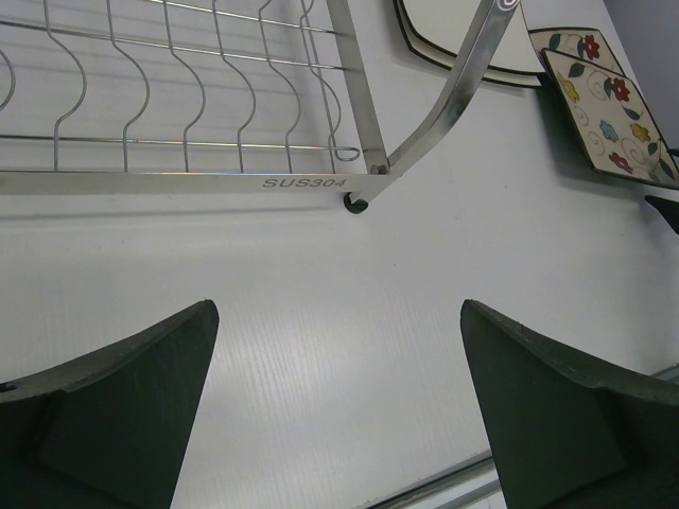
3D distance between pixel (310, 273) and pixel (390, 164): 11.1 centimetres
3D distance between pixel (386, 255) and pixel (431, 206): 8.3 centimetres
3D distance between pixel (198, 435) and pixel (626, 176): 58.5 centimetres
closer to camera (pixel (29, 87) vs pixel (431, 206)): Pixel (29, 87)
